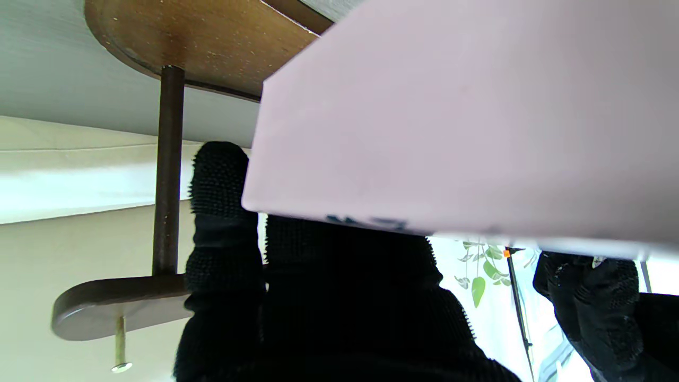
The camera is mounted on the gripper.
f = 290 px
I want the one farther from the camera, the spot at pixel <138, 293> or the spot at pixel <139, 98>.
spot at pixel <139, 98>
Which one's nearer, the spot at pixel <60, 286> or the spot at pixel <147, 80>?
spot at pixel <147, 80>
which of the spot at pixel <32, 137> and the spot at pixel <489, 267> does the camera see from farther away
spot at pixel <489, 267>
How far back from the lens is the spot at pixel <496, 343>? Measure in inches.
35.5
How far from the spot at pixel <147, 80> is the spot at pixel <32, 137>? Measure in inches.
7.5
how far apart the spot at pixel <139, 98> and the spot at pixel <138, 293>
Measure in inches.
7.8
